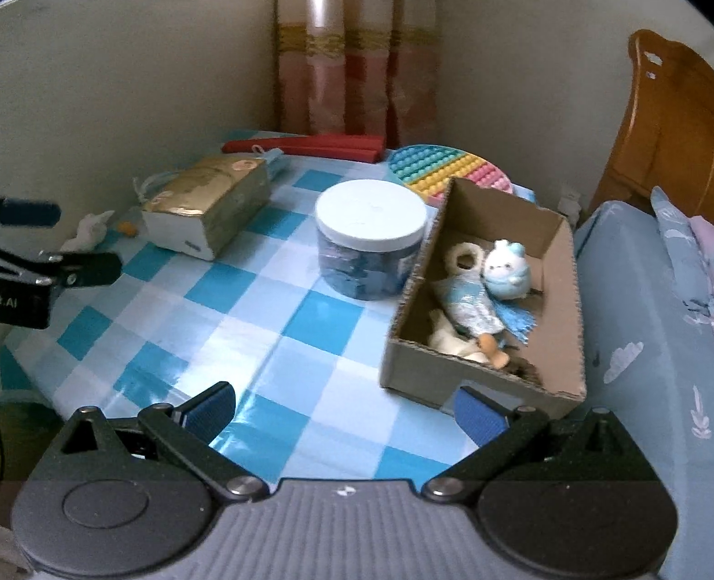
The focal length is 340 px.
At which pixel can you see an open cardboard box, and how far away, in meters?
(431, 374), 0.200 meters

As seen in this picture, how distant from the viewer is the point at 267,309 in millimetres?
287

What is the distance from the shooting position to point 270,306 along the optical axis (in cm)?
28.9

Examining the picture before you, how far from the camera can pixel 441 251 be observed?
338mm

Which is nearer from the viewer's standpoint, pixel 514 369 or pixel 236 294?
pixel 514 369

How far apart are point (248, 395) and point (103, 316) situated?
0.183 meters

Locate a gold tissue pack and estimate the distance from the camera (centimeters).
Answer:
(206, 200), 30.1 centimeters

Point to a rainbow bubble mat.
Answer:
(440, 171)

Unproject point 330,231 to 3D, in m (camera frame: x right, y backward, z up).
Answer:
(-0.021, -0.263, 0.046)

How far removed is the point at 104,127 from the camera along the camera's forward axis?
31.2cm

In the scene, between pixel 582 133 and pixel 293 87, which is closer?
pixel 293 87

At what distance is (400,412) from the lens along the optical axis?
0.227 m

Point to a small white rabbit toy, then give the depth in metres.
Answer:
(90, 229), 0.316 metres

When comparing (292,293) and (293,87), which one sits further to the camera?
(293,87)

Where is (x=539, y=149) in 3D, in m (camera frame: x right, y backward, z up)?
(0.619, -0.967, 0.484)

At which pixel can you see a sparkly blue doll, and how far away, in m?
(467, 305), 0.258 m

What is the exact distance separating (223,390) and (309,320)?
0.529 feet

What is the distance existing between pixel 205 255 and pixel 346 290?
0.150 meters

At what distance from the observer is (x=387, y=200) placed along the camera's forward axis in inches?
11.40

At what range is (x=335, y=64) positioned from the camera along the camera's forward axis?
51.3cm

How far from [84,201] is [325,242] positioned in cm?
33.6

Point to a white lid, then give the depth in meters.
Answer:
[371,215], 0.274 meters

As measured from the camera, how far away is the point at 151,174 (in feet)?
1.403
